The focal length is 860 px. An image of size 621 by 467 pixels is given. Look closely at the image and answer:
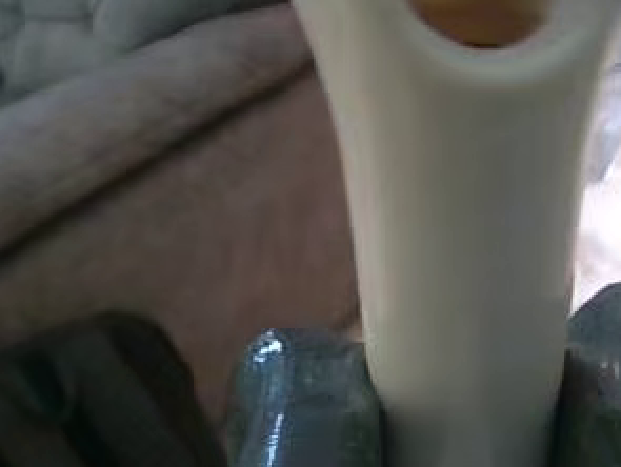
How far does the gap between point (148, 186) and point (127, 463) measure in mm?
300

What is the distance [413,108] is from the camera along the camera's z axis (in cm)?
6.4

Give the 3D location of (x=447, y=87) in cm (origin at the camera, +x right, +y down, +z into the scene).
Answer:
(1.0, -1.1, 6.3)

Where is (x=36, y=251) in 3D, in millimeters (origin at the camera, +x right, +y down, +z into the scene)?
(-277, 20, 909)

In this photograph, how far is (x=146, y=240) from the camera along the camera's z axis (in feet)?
3.187

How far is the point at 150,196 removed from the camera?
971 millimetres

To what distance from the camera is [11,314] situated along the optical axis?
2.941ft

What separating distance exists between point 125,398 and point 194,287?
0.176m

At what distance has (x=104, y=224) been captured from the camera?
0.942m

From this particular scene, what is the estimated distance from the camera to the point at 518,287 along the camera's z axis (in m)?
0.073

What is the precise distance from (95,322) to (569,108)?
90.3cm

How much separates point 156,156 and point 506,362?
922mm

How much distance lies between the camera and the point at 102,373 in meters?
0.898

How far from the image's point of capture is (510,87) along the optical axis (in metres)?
0.062

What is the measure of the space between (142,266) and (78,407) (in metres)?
0.174

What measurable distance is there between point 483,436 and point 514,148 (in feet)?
0.104

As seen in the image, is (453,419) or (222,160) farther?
(222,160)

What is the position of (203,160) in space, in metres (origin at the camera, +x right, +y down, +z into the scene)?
(-0.121, -0.081, 1.010)

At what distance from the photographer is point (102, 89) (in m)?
0.989
